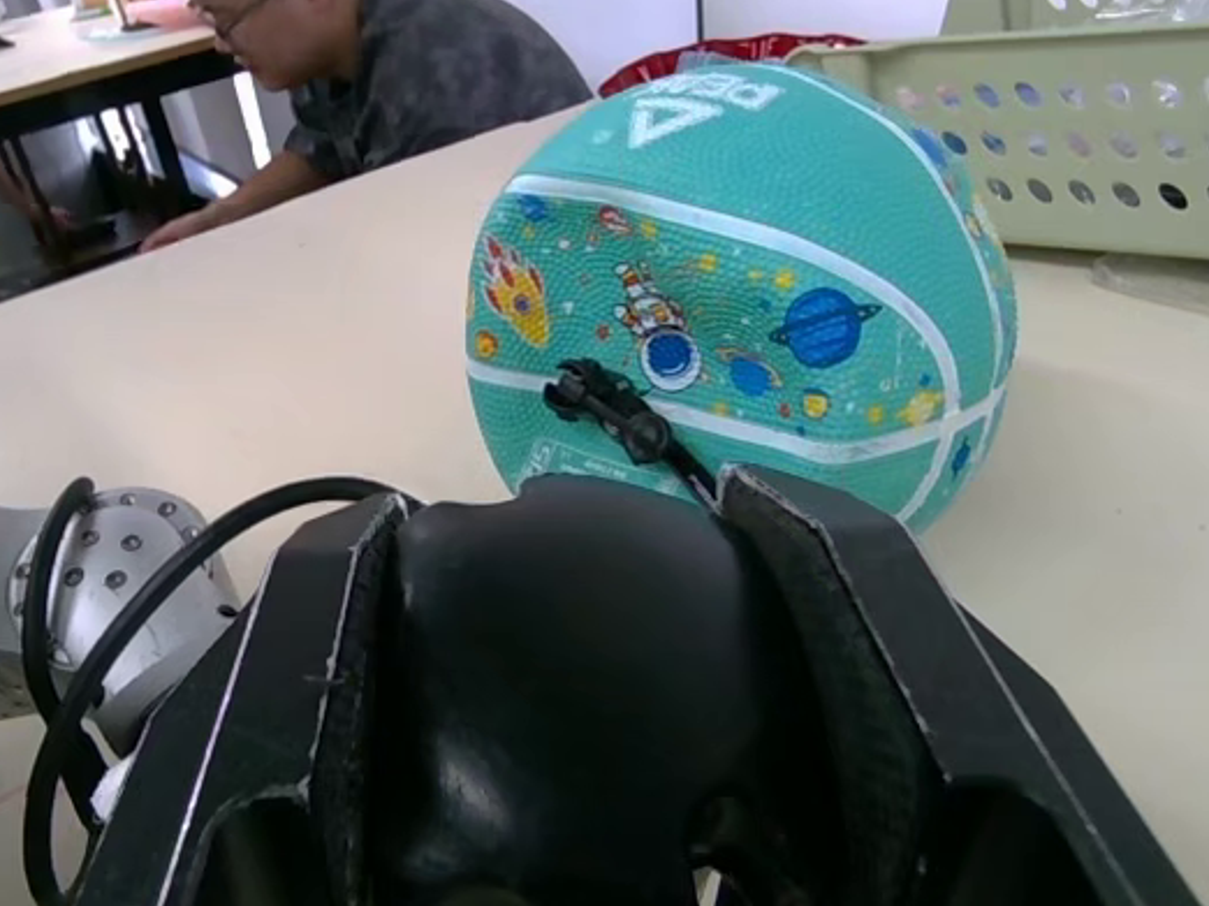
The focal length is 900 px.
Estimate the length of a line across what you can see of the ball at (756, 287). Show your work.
Real size ≈ 16.3 cm
Opposite edges: (474, 260), (1016, 313)
Size in pixels = sqrt((1016 - 474)^2 + (313 - 260)^2) = 545 px
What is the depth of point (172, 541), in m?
0.26
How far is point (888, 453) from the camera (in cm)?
24.1
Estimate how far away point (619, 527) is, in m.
0.08
